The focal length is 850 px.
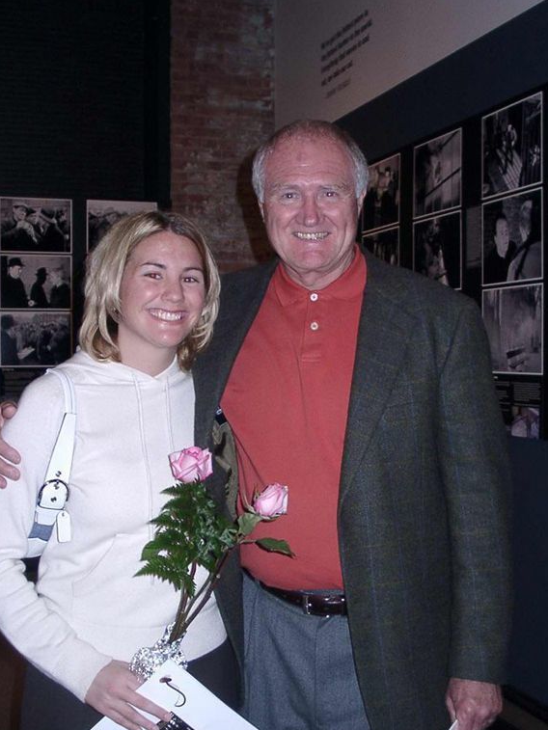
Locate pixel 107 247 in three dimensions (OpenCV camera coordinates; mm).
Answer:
(-349, -246, 1798)

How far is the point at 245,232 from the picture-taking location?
20.2 feet

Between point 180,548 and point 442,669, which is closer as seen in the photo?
point 180,548

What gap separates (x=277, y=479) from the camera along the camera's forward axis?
1.83 meters

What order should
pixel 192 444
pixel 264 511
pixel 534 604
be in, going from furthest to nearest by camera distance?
pixel 534 604 > pixel 192 444 > pixel 264 511

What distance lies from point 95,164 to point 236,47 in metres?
1.32

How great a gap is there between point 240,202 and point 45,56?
1683mm

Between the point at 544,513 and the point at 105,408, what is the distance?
7.21 ft

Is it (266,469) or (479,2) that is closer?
(266,469)

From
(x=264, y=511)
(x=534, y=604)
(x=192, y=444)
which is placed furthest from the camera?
(x=534, y=604)

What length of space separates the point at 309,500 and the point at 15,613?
0.63 metres

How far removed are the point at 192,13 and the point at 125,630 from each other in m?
5.47

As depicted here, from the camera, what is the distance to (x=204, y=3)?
244 inches

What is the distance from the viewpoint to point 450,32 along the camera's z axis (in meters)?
3.96

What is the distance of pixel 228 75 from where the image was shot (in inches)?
245

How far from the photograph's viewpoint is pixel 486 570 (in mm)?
1758

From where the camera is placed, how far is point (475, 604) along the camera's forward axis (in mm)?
1757

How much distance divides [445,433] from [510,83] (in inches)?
87.9

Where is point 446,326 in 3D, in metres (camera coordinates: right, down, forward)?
(0.37, -0.08, 1.81)

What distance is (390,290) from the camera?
1.90 metres

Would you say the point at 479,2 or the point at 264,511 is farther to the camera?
the point at 479,2

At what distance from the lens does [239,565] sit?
1919 mm

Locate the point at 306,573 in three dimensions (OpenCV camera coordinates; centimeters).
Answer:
(7, 45, 181)
